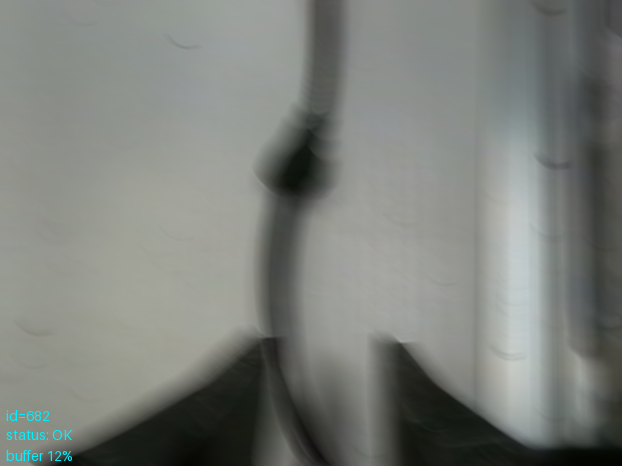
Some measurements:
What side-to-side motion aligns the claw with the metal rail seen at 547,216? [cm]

right 7.2

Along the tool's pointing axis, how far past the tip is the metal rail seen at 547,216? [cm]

6.6

